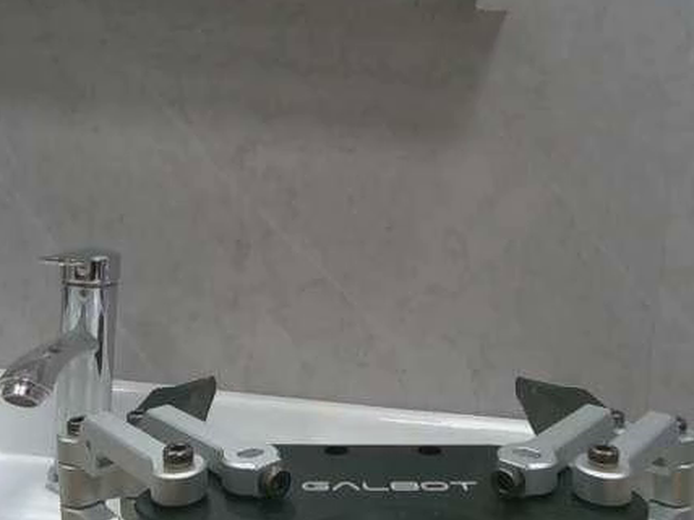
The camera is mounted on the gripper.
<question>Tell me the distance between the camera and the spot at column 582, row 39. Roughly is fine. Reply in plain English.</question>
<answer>Looks like 0.56 m.</answer>
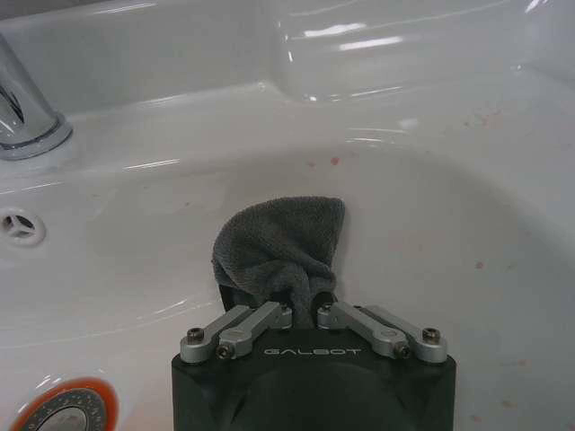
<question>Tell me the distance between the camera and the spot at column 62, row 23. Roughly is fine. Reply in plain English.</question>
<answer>Looks like 0.25 m.</answer>
